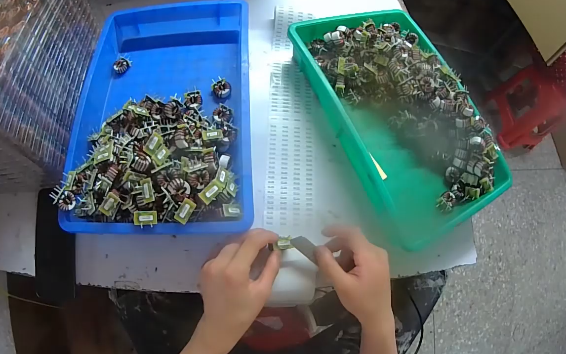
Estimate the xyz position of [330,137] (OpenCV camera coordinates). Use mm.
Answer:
(68, -56, 435)

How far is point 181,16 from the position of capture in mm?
445

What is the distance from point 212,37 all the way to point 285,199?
1.015 ft

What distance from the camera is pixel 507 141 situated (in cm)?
142.0

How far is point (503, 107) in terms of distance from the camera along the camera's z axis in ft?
4.54

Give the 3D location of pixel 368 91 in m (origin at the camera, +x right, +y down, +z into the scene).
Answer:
(0.137, -0.136, 0.456)

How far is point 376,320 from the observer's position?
12.23 inches

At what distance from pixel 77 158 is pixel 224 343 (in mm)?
294

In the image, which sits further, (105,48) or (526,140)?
(526,140)

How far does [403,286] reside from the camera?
0.54m

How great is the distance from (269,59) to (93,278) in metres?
0.43

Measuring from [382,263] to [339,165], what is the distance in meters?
0.15

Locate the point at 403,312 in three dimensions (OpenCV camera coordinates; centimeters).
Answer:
(23.1, 25.8, 50.6)

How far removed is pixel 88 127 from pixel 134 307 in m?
0.32

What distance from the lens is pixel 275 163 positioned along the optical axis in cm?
41.7

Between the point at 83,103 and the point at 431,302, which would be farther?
the point at 431,302

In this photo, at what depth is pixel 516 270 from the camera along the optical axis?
1168mm

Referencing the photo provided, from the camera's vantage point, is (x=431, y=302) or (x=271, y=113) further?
(x=431, y=302)

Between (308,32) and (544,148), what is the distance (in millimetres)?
2010

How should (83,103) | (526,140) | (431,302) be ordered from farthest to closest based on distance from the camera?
(526,140), (431,302), (83,103)

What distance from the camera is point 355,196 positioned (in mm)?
407

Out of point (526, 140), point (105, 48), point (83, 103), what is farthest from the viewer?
point (526, 140)

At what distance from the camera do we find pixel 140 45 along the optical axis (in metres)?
0.48
